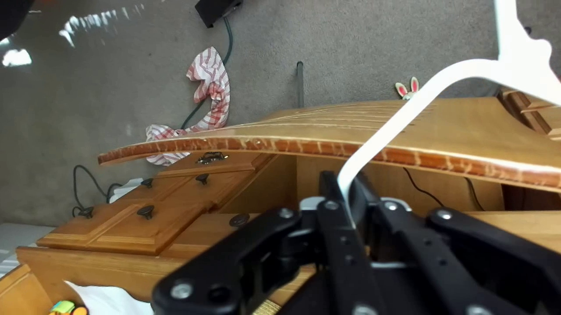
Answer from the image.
<question>Which of the point at <364, 13> and the point at <103, 267> is at the front, depth-wise?</question>
<answer>point at <103, 267></answer>
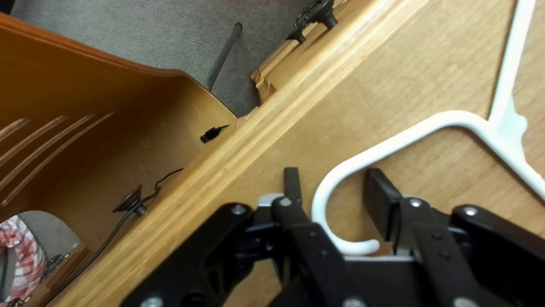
<question>Which of the point at <492, 220> and the point at <202, 266> is at the front, depth-wise?</question>
<answer>point at <202, 266></answer>
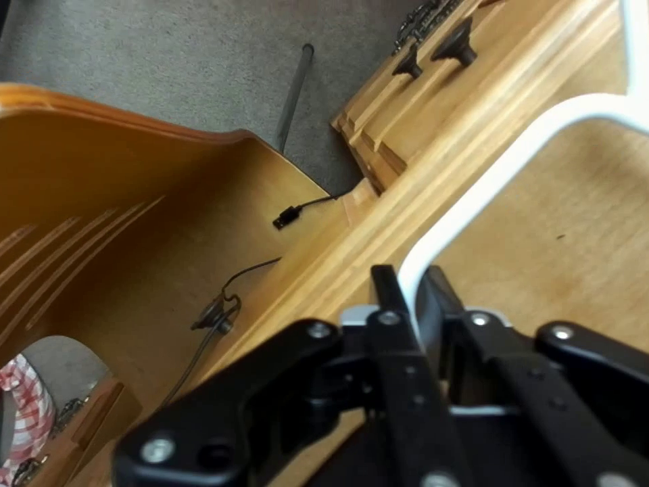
<question>Which of the point at <28, 300> and the point at <64, 34> is at the front, depth-wise?</question>
<answer>point at <28, 300></answer>
